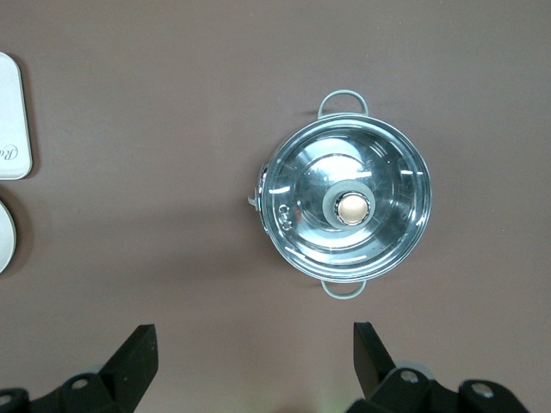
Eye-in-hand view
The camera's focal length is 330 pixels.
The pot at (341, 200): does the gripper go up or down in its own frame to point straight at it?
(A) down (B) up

B

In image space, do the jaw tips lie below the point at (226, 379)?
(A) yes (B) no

B

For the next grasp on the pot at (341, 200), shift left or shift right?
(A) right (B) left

A

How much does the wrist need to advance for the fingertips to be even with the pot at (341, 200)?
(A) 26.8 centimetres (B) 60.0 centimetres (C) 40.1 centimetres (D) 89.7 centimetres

A

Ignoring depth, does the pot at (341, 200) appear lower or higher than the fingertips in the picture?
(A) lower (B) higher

B

